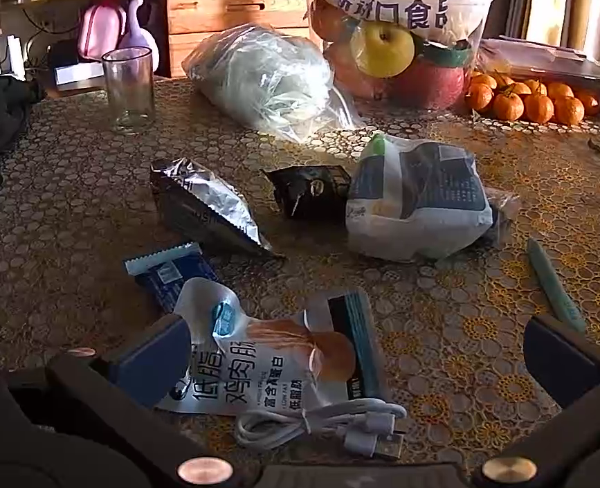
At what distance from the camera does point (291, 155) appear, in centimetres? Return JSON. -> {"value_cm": 46.1}
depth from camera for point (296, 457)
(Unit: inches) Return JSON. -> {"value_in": 8.6}
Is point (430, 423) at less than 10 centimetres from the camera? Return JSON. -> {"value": false}
